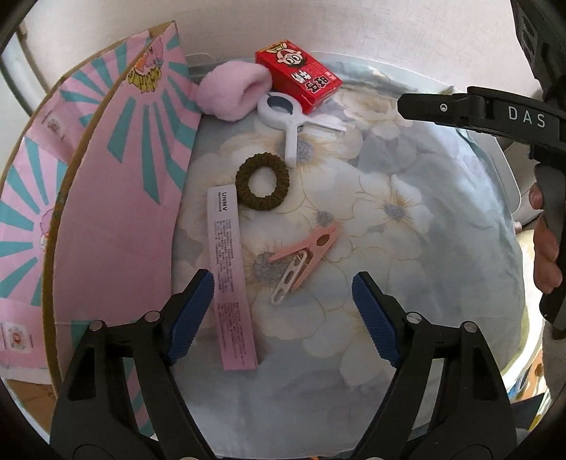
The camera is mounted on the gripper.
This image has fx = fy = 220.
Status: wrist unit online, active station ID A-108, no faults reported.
Find the distance between the spot at (287, 120) and the camera. Tell me briefly.
Maybe 178 millimeters.
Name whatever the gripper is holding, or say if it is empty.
Nothing; it is empty.
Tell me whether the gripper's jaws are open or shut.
The gripper's jaws are open, with a wide gap between them.
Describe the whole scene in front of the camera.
Several small items, including a fluffy pink band, a small red box, a dark ring-shaped band, a long pink strip-like item and a pinkish clip, lie on a grey-blue surface with a floral pattern. A pink and teal box with a sunburst pattern stands on the left. The gripper's two blue-padded jaws reach in from the bottom, and a hand is partly visible at the right edge.
Please give distance of the pink clothespin at (308, 253) from the long pink box at (230, 269). Tell me briefly.
My estimate is 52 millimeters.
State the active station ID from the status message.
The active station ID is A-108.
